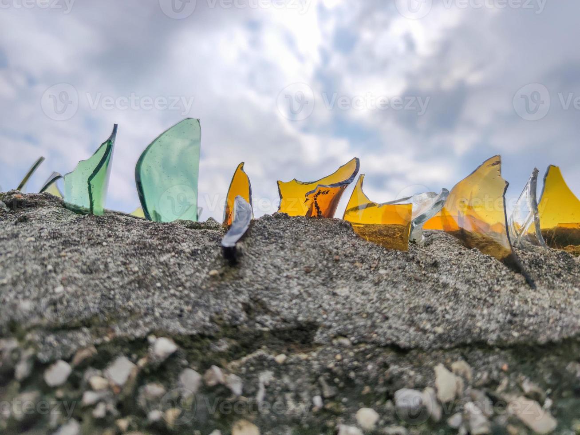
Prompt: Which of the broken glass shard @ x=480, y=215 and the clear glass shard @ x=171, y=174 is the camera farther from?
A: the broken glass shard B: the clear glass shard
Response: B

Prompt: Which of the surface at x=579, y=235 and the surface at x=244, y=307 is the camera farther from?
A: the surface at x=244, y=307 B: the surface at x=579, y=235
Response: B

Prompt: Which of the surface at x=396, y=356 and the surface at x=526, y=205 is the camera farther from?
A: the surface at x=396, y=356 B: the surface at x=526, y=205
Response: B

